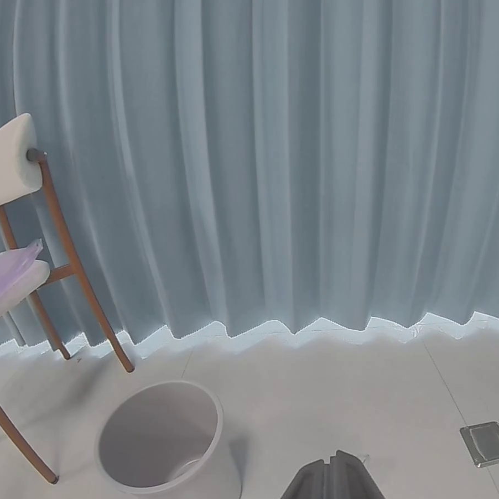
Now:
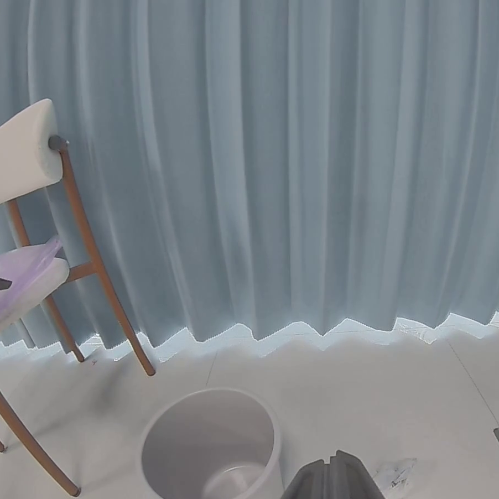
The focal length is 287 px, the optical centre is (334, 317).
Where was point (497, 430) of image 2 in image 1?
[463, 430]
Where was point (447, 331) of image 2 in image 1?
[423, 330]
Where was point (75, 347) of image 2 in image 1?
[61, 345]
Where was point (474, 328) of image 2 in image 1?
[452, 328]
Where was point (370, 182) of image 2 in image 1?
[336, 182]
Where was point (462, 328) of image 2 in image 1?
[439, 328]
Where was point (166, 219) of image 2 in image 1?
[141, 222]
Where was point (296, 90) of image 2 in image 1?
[262, 94]
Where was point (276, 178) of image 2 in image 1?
[244, 180]
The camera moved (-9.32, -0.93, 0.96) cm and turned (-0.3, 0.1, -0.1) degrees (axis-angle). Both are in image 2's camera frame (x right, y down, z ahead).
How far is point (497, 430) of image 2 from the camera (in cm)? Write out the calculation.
Match in image 1: (463, 430)
Lens distortion: too large to triangulate
Depth by eye: about 64.4 cm
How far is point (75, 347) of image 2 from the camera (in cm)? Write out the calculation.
Match in image 1: (61, 345)
Lens distortion: too large to triangulate
Depth by eye: about 80.1 cm
